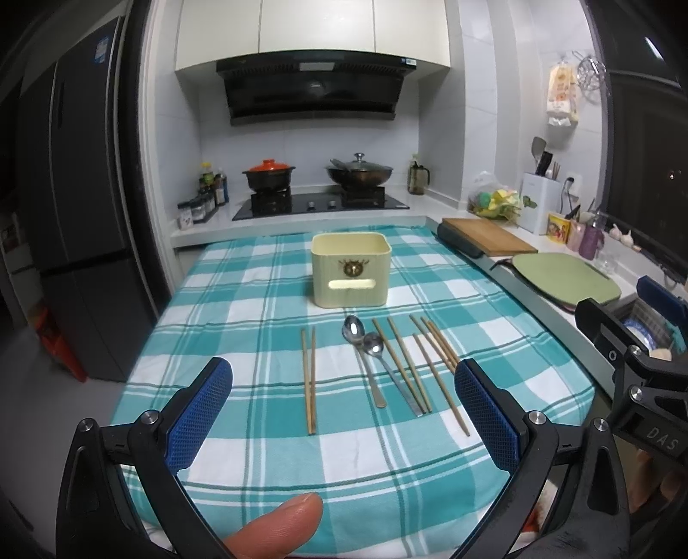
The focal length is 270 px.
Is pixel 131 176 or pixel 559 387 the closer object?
pixel 559 387

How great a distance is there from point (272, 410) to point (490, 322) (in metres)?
0.457

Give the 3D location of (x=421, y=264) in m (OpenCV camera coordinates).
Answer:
(0.229, -0.058, 0.742)

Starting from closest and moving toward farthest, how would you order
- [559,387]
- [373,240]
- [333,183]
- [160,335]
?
[559,387], [160,335], [373,240], [333,183]

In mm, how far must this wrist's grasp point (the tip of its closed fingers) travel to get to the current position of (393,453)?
236

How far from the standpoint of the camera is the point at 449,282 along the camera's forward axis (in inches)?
25.44

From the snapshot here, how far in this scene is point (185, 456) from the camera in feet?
0.201

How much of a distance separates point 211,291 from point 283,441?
0.454 metres

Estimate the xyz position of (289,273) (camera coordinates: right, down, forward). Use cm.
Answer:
(-13.9, -3.1, 70.1)

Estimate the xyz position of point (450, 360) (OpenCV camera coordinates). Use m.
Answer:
(0.186, 0.130, 0.416)

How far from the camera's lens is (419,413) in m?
0.330

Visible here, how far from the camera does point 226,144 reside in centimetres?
121.2

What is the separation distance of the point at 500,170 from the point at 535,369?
39.38 inches

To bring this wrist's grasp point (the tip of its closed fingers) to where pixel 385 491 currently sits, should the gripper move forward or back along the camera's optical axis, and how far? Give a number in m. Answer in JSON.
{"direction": "forward", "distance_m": 0.101}

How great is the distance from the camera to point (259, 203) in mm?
1091

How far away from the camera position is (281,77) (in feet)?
3.052

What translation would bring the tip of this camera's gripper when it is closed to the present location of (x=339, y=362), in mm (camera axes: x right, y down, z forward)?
(-3, 94, 295)

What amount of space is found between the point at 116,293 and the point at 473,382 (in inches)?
50.28

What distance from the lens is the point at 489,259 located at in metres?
0.643

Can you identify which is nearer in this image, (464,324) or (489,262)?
(464,324)

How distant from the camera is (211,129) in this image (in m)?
1.148

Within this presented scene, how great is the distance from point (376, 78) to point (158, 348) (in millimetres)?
1380

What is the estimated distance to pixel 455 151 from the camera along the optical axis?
41.32 inches

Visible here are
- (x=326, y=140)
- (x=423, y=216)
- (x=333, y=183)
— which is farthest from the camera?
(x=333, y=183)

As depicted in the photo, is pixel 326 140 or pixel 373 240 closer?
pixel 373 240

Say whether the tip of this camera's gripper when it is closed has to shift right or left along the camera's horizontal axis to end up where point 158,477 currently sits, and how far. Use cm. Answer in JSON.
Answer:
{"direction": "left", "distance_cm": 4.5}

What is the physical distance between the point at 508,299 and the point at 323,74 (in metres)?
1.211
